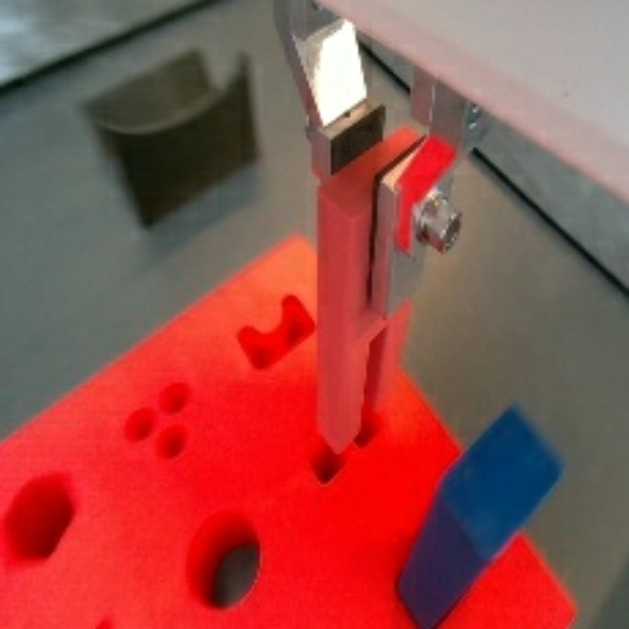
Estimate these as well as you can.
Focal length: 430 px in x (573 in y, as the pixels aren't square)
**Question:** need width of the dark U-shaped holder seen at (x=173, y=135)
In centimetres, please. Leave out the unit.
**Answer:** 11.3

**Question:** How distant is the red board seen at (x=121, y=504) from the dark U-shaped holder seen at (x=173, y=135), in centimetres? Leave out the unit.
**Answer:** 22.5

